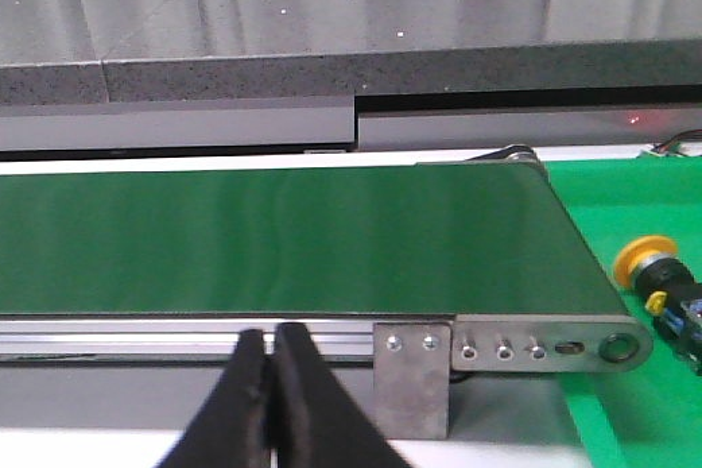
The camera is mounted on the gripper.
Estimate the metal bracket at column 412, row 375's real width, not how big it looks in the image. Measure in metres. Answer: 0.034 metres
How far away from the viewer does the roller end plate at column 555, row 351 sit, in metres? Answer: 0.286 metres
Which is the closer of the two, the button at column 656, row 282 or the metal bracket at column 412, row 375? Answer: the metal bracket
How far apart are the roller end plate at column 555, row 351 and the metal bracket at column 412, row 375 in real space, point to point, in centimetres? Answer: 6.1 centimetres
